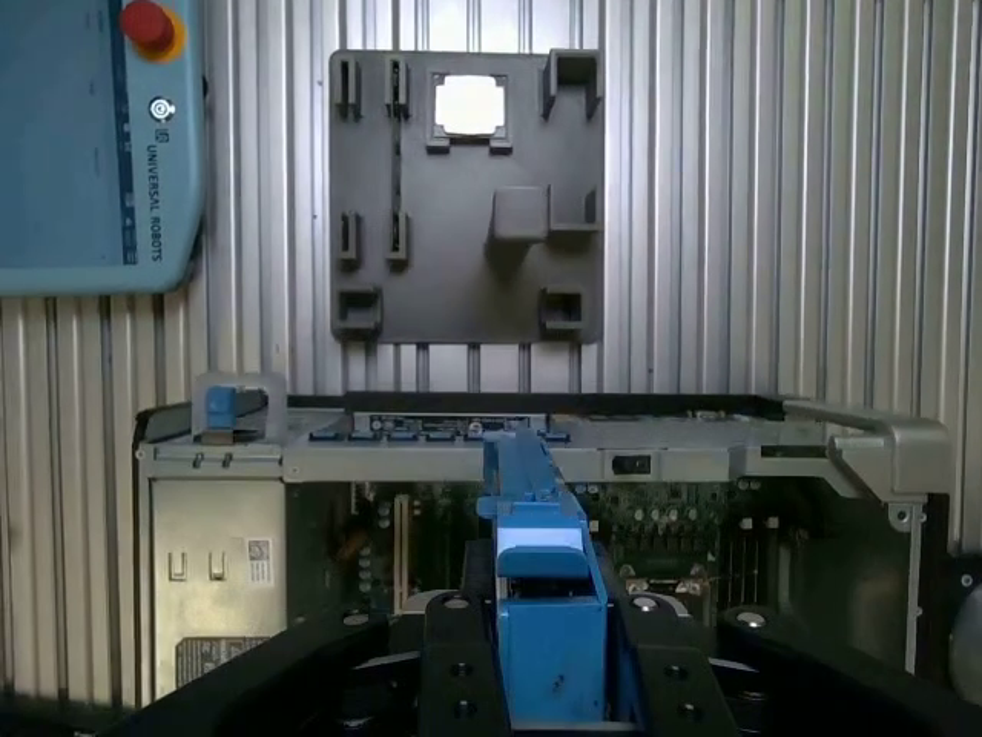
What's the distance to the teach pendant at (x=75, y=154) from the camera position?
41.2 cm
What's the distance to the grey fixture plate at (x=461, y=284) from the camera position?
45.8 cm
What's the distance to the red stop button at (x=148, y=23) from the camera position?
38.6 cm
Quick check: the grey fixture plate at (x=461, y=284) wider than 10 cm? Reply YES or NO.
YES
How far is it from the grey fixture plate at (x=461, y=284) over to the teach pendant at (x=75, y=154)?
28.1 cm
